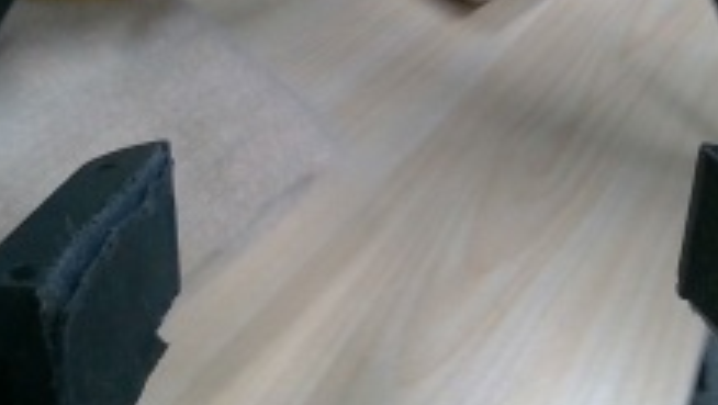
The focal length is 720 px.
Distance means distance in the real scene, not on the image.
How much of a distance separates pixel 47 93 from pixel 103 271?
121 mm

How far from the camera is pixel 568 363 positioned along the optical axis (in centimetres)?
19.7

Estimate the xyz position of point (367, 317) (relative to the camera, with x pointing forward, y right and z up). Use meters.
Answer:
(0.186, 0.002, -0.029)

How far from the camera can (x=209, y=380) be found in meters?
0.164

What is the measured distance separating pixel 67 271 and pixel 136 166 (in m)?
0.022

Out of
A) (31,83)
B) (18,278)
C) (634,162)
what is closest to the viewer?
(18,278)

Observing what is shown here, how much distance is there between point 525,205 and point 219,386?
114 mm

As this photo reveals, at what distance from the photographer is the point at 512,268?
211 mm

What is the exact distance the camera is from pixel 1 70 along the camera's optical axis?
175mm

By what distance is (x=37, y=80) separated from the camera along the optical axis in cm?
17.9

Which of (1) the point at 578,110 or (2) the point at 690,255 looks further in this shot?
(1) the point at 578,110

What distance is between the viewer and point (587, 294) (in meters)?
0.214

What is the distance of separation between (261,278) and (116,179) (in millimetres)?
102

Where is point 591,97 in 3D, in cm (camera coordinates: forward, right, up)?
(27.7, 9.1, 4.2)

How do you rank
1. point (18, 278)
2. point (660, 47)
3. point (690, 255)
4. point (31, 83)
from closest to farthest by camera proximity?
point (18, 278) < point (690, 255) < point (31, 83) < point (660, 47)

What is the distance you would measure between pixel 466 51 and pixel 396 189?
0.082 meters

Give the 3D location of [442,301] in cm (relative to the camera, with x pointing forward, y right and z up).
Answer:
(19.7, 2.3, -2.6)

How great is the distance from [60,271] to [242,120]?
0.471 feet

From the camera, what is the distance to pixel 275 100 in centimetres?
21.8

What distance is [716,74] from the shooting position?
1.047ft

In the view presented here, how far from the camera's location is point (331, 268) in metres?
0.192

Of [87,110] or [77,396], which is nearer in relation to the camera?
[77,396]

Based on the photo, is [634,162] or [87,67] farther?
[634,162]
